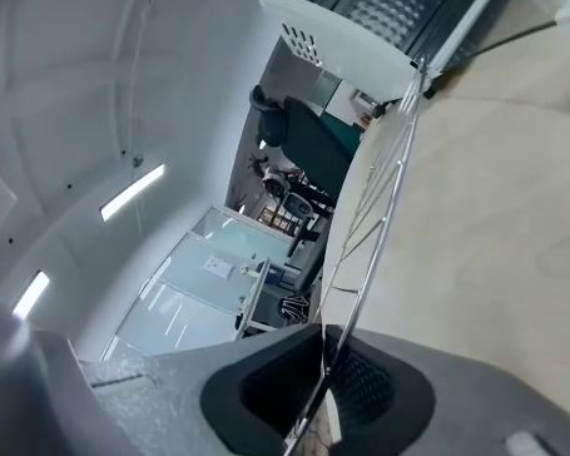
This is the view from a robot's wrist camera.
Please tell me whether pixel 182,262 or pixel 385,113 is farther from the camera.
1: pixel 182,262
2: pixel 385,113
1
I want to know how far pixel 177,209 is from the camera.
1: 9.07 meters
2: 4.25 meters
2
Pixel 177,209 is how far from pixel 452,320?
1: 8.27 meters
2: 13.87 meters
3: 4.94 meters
3
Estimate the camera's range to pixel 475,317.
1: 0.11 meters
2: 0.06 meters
2
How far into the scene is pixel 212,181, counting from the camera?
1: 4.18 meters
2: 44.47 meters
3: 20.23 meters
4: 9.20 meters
1
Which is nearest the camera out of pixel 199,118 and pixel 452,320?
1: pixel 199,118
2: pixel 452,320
2
